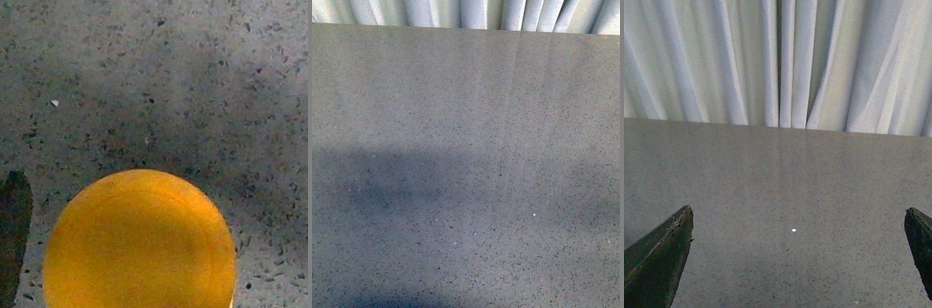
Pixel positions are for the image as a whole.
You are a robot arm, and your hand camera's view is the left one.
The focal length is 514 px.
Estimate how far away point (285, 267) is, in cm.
16.9
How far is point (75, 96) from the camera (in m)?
0.19
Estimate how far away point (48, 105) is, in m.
0.19
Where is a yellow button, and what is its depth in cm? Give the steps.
Position in the image: (140, 273)
Endpoints: (42, 272), (236, 272)
Apparent size = 236 - 42 = 194 px
Actual size ~ 3.7 cm
Depth = focal length * actual size / apparent size = 514 * 3.7 / 194 = 9.8 cm
